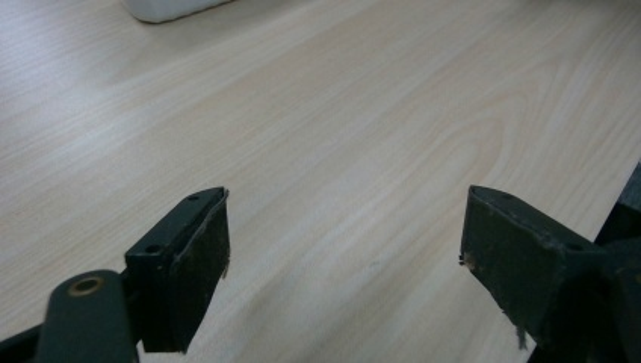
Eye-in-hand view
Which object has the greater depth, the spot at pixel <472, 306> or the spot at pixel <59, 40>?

The spot at pixel <59, 40>.

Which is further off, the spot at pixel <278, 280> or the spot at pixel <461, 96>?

The spot at pixel <461, 96>.

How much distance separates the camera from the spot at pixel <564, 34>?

~0.229 meters.

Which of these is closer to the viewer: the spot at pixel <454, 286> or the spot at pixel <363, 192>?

The spot at pixel <454, 286>.

